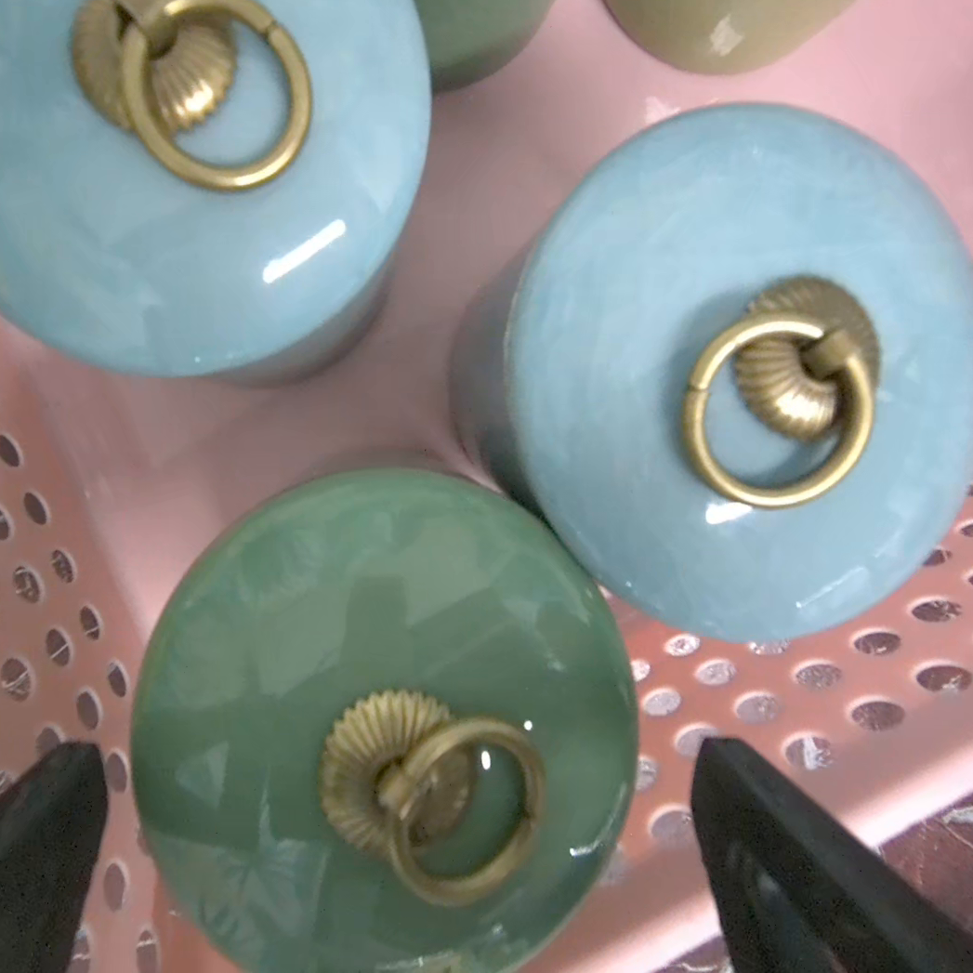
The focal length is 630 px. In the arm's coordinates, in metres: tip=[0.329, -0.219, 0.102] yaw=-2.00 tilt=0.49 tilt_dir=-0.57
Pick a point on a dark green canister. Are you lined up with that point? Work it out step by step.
Dark green canister: pixel (374, 629)
Spot straight below the gripper: (398, 765)
Gap right in the picture ≈ -0.003 m
Gap up in the picture ≈ 0.022 m
Picture right, in the arm's axes = (cos(yaw), sin(yaw)) = (cos(-2.00), sin(-2.00)) = (-0.416, -0.909)
Picture up, in the arm's axes = (-sin(yaw), cos(yaw)) = (0.909, -0.416)
Move = gap right · picture right + gap up · picture up = -0.003 · (-0.416, -0.909) + 0.022 · (0.909, -0.416) = (0.021, -0.006) m
New position = tip + move = (0.329, -0.219) + (0.021, -0.006) = (0.350, -0.225) m
Length of the move = √(0.021² + (-0.006)²) = 0.022 m
Lined up (within 0.02 m)? 0.022 ≥ 0.02, so no
